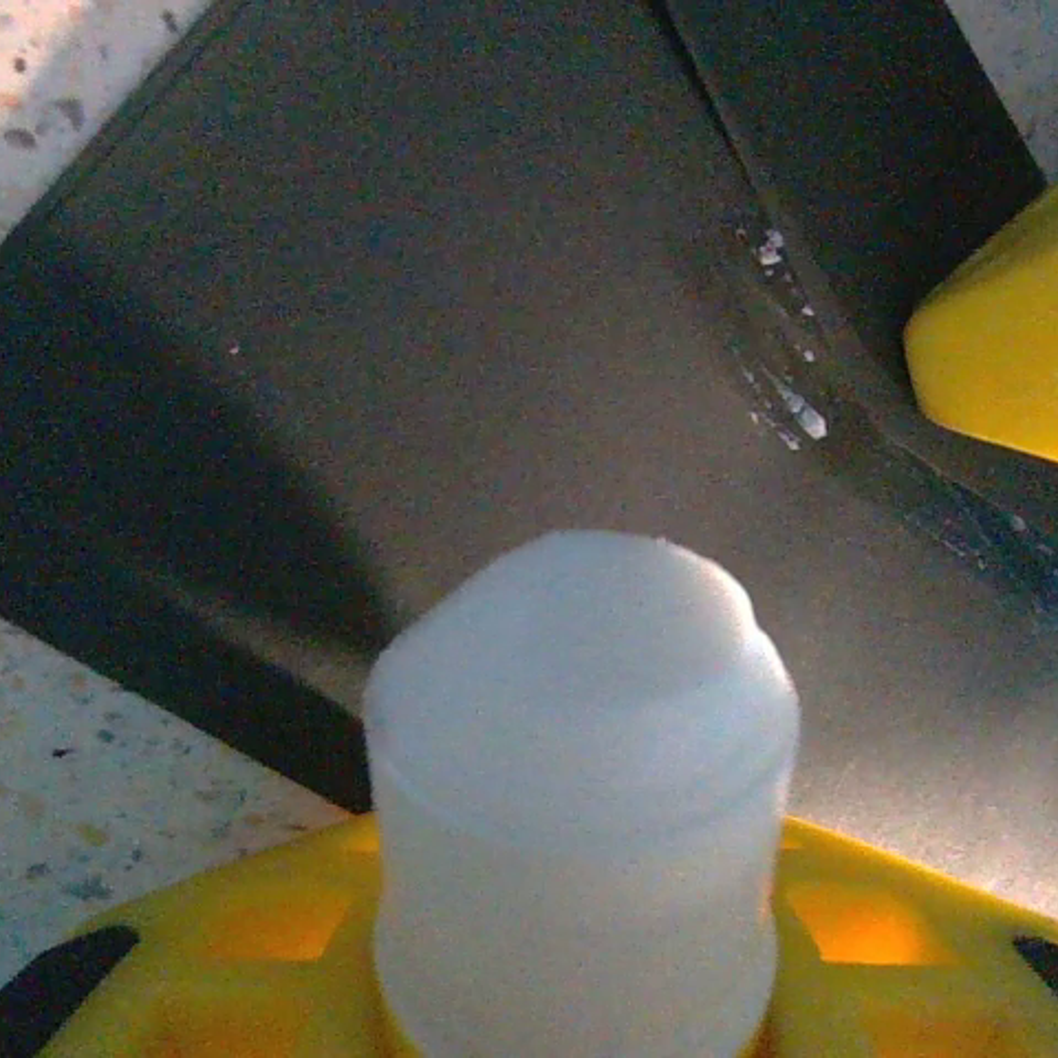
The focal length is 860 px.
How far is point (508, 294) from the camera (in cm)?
9.1
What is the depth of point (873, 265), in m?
0.11
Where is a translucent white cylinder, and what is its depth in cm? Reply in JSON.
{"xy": [583, 721], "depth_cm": 4.1}
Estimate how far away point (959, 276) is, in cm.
11.0
